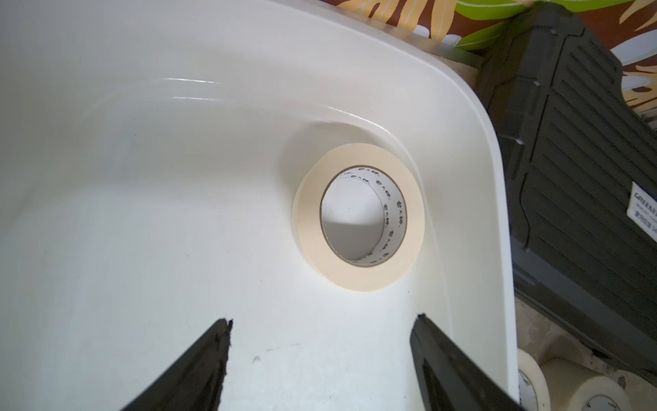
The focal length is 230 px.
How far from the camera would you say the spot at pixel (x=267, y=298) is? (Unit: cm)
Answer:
About 20.0 centimetres from the camera.
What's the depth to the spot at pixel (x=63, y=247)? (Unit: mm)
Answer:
It's about 162 millimetres away.
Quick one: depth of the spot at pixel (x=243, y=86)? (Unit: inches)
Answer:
The camera is 7.7 inches from the spot at pixel (x=243, y=86).
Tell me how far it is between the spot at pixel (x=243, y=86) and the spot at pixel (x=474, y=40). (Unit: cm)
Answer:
Somewhere around 32.1 centimetres.
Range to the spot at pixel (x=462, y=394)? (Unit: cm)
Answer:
Maybe 6.6 centimetres.
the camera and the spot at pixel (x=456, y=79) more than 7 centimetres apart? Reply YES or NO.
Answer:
YES
